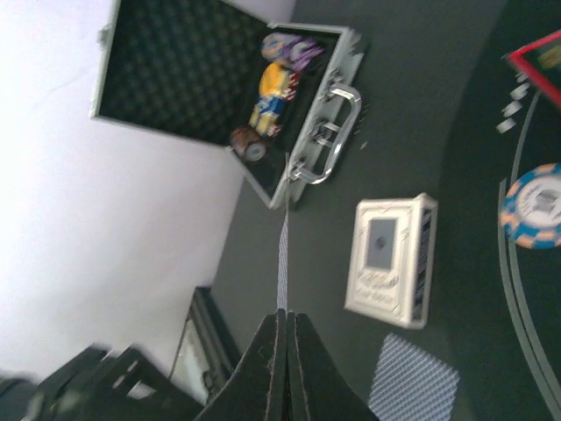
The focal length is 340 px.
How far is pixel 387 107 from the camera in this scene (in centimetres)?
31.3

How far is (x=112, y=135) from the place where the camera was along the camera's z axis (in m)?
0.540

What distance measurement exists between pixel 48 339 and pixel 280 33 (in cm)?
63.5

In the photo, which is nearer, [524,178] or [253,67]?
[524,178]

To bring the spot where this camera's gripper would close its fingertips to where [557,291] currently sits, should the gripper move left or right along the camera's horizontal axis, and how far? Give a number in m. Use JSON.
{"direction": "right", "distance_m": 0.143}

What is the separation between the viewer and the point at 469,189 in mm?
228

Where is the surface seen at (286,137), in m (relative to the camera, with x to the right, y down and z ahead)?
(0.012, -0.099, 0.457)

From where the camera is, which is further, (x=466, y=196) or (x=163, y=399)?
(x=466, y=196)

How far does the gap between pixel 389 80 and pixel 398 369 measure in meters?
0.248

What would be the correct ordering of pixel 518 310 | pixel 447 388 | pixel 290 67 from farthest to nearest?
pixel 290 67
pixel 447 388
pixel 518 310

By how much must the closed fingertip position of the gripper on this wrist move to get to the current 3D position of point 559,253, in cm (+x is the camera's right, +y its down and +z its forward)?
(14.6, -1.2, 8.3)

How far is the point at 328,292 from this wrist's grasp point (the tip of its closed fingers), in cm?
25.2

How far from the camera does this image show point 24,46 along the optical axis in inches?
18.16

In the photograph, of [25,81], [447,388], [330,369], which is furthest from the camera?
[25,81]

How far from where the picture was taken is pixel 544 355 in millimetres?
176

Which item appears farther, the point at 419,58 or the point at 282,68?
the point at 282,68

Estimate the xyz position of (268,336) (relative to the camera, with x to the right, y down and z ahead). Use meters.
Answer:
(-0.002, 0.027, 0.075)

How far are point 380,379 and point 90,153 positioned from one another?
51.2 centimetres

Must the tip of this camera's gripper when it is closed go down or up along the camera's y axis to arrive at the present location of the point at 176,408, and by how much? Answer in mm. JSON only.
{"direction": "down", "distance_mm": 84}

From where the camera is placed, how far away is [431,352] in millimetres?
231

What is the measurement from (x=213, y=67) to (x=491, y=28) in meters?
0.375

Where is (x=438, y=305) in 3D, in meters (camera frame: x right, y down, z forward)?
(0.110, 0.064, 0.233)

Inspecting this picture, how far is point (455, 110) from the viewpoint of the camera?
9.82 inches

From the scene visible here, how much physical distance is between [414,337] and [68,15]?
576 millimetres

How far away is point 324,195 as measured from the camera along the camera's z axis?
374 millimetres

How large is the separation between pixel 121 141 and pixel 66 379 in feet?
1.385

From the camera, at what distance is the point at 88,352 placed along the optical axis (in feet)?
0.774
